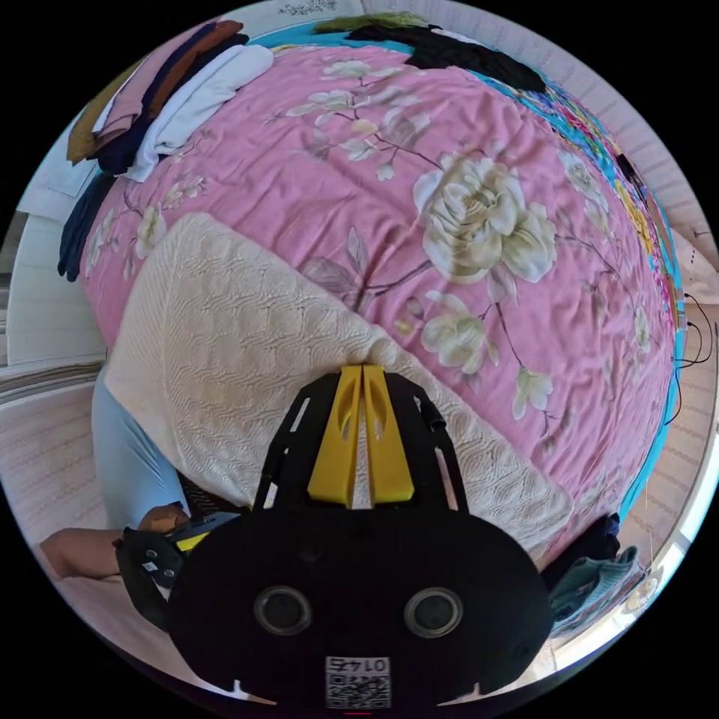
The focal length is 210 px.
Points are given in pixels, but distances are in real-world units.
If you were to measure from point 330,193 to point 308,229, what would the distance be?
48 millimetres

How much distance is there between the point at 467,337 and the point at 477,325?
0.050ft

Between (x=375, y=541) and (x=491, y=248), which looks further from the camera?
(x=491, y=248)

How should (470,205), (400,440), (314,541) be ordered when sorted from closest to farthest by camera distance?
(314,541), (400,440), (470,205)

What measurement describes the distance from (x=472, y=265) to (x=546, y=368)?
5.12 inches

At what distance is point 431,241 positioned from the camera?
16.9 centimetres

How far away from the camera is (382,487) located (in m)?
0.060

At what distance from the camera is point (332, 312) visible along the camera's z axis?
15.7 cm

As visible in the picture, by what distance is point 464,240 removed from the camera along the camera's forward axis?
167 millimetres

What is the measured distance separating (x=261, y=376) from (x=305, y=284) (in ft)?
0.278

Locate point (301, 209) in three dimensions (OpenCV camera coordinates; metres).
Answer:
(-0.059, -0.157, 0.170)

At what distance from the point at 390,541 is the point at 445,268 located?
0.643 ft

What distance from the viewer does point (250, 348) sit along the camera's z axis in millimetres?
162

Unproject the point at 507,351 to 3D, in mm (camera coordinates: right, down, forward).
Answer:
(134, -15, 166)

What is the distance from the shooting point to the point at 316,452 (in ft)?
0.234

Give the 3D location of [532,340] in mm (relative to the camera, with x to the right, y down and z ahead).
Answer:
(169, -27, 167)

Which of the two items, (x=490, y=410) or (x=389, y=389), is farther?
(x=490, y=410)

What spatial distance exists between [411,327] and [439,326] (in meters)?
0.024

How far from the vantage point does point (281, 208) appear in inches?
6.67

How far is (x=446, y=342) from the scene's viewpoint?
0.553 ft

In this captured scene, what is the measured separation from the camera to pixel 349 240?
6.72 inches

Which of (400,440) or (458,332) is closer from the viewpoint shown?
(400,440)

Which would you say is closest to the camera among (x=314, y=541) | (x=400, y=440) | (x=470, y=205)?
(x=314, y=541)
